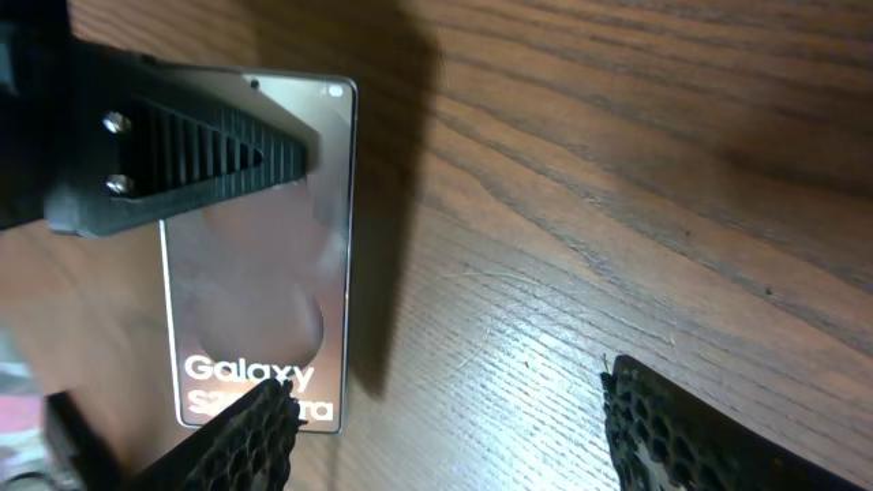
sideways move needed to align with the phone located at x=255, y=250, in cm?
left by 7.3 cm
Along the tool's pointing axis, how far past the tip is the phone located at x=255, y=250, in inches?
around 3.6 in
